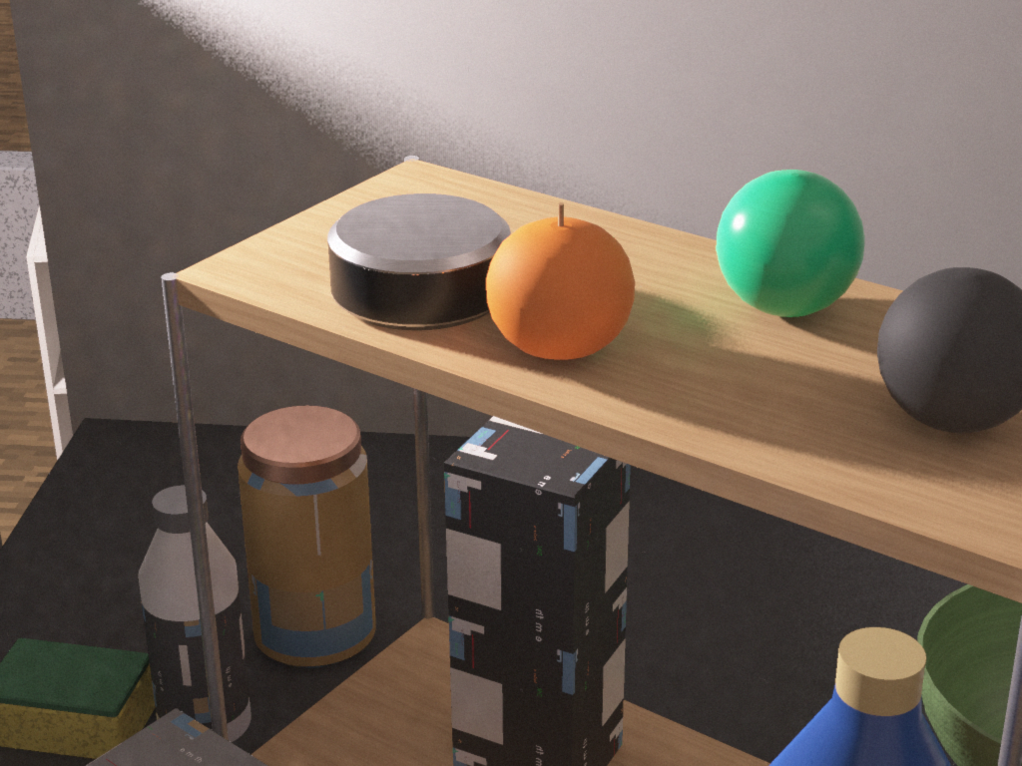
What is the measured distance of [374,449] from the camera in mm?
1358

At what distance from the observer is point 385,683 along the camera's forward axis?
108.7 cm

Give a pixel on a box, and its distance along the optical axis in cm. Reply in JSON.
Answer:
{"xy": [535, 599], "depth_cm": 92.5}

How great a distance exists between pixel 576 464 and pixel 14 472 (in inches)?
89.55

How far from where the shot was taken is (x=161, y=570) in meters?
1.00

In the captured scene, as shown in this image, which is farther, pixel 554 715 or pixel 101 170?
pixel 101 170

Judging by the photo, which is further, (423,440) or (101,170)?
(101,170)

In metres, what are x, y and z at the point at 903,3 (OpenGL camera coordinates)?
(0.258, 0.250, -1.177)

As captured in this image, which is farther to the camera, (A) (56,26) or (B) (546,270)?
(A) (56,26)

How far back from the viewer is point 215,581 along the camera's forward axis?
1009 mm

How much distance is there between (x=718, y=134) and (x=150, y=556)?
0.49 m

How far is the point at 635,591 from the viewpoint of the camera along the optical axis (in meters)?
1.19

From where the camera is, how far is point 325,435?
107.7 cm

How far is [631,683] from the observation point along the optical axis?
1.11 m

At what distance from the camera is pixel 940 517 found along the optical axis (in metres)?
0.67

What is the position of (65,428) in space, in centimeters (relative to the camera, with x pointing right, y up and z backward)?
(-50.2, -5.1, -201.6)

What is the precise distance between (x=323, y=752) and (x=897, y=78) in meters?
0.58

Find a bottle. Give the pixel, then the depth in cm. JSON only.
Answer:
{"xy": [182, 618], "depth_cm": 100.9}

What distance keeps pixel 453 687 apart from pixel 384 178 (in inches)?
11.08
